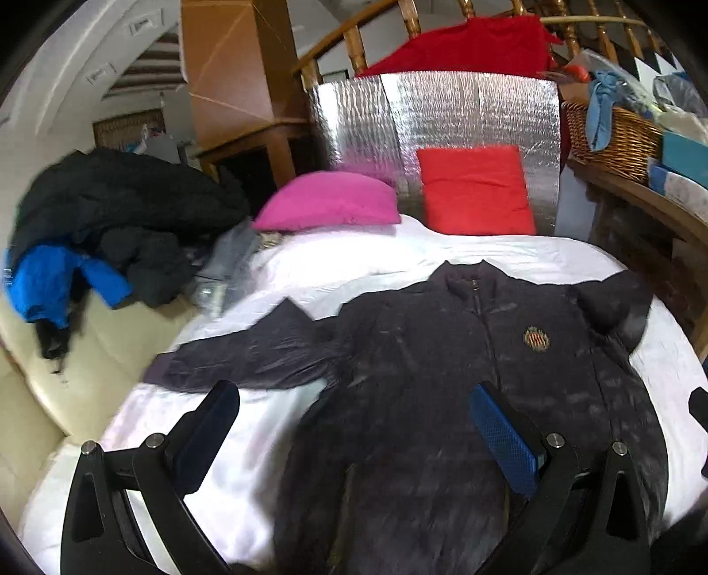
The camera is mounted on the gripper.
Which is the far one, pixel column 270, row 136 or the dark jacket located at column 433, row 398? pixel column 270, row 136
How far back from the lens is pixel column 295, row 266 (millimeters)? 726 mm
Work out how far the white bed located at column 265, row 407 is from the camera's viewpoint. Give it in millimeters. 357 mm
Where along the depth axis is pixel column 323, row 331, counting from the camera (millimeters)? 433 mm
